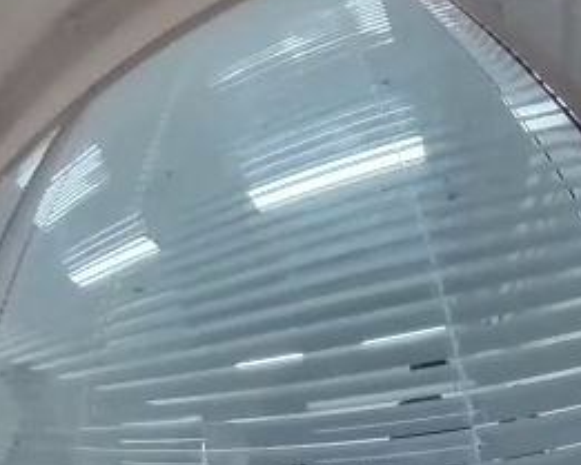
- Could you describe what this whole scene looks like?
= A set of pale blue-grey slatted blinds fills most of the view, seen at a tilt behind what looks like glass. Bright white streaks of reflected light cross the slats, and a beige curved edge runs across the top left corner.
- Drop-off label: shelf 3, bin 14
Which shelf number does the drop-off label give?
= Shelf 3
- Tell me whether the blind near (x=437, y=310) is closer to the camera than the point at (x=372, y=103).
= yes
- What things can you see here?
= Slatted blinds, bright light reflections, a beige curved edge
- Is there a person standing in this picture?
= No, there isn't.
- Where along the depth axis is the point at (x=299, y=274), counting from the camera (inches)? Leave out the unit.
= 10.4
